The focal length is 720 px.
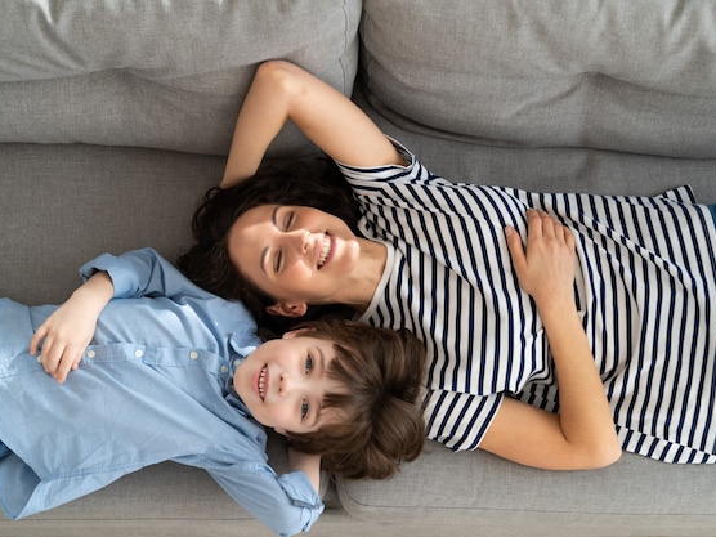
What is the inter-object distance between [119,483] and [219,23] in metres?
0.98

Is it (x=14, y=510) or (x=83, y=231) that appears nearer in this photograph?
(x=14, y=510)

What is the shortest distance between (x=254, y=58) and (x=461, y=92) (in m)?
0.47

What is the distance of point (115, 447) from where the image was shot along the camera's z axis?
143cm

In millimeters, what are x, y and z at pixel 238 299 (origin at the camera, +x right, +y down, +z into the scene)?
(-267, 69, 1624)

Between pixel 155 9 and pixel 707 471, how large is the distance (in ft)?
4.98

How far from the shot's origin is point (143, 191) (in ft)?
5.75

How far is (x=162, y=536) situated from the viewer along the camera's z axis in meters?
1.68

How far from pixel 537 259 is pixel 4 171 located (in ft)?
4.15

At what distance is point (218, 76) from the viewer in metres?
1.55

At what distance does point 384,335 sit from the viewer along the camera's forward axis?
1512 mm

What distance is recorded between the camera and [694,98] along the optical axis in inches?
64.6

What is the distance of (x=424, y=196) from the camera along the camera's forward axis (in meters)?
1.60

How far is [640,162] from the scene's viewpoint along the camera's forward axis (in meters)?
1.80

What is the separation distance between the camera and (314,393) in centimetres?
141

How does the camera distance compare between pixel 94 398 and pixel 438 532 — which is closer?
pixel 94 398

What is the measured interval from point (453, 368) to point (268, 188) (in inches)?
22.0

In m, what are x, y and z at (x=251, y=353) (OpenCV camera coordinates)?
(-0.22, 0.18, 1.50)

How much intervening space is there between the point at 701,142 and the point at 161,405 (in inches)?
53.8

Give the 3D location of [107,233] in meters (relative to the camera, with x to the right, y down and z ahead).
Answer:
(-0.60, -0.08, 1.72)
